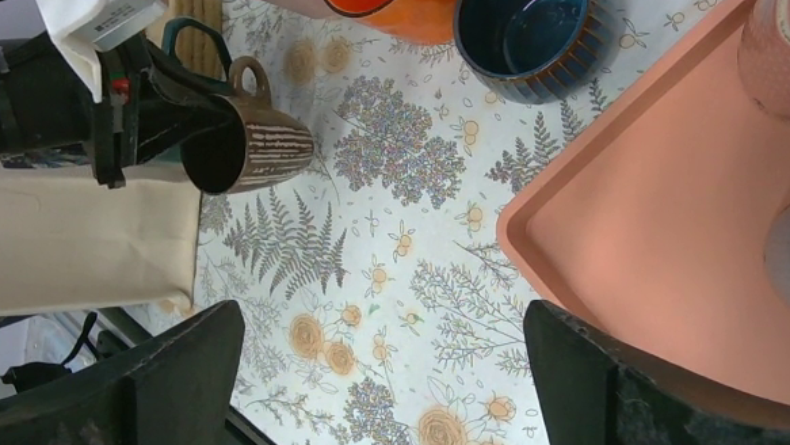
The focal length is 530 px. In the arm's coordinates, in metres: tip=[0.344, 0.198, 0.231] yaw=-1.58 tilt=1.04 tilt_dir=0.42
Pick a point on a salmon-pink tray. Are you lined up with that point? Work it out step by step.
Salmon-pink tray: pixel (641, 227)
Spot straight below the gripper: (582, 284)
Error right in the image ≈ 0.033 m
Error up in the image ≈ 0.032 m
Image right, in the arm's axes = (cos(yaw), sin(yaw)) = (cos(-1.58), sin(-1.58)) = (-0.009, -1.000)
Image up, in the arm's axes = (-sin(yaw), cos(yaw)) = (1.000, -0.009)
Move = error right · image right + error up · image up = 0.033 · (-0.009, -1.000) + 0.032 · (1.000, -0.009) = (0.032, -0.033) m
New position = tip + move = (0.344, 0.198) + (0.032, -0.033) = (0.376, 0.165) m
Length of the move = √(0.032² + (-0.033)²) = 0.046 m
Lined up (within 0.02 m)? 0.046 ≥ 0.02, so no
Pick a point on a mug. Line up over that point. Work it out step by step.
Mug: pixel (535, 26)
Spot straight below the gripper: (582, 284)
Error right in the image ≈ -0.025 m
Error up in the image ≈ 0.162 m
Image right, in the arm's axes = (cos(yaw), sin(yaw)) = (cos(-1.58), sin(-1.58)) = (-0.009, -1.000)
Image up, in the arm's axes = (-sin(yaw), cos(yaw)) = (1.000, -0.009)
Move = error right · image right + error up · image up = -0.025 · (-0.009, -1.000) + 0.162 · (1.000, -0.009) = (0.162, 0.024) m
New position = tip + move = (0.344, 0.198) + (0.162, 0.024) = (0.506, 0.222) m
Length of the move = √(0.162² + 0.024²) = 0.164 m
Lined up before moving (within 0.02 m)? 0.164 ≥ 0.02, so no
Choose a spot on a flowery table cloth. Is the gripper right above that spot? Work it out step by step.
Flowery table cloth: pixel (370, 277)
Spot straight below the gripper: (582, 284)
Error right in the image ≈ -0.168 m
Error up in the image ≈ 0.002 m
Image right, in the arm's axes = (cos(yaw), sin(yaw)) = (cos(-1.58), sin(-1.58)) = (-0.009, -1.000)
Image up, in the arm's axes = (-sin(yaw), cos(yaw)) = (1.000, -0.009)
Move = error right · image right + error up · image up = -0.168 · (-0.009, -1.000) + 0.002 · (1.000, -0.009) = (0.004, 0.168) m
New position = tip + move = (0.344, 0.198) + (0.004, 0.168) = (0.348, 0.366) m
Length of the move = √(0.004² + 0.168²) = 0.168 m
Lined up (within 0.02 m)? 0.168 ≥ 0.02, so no
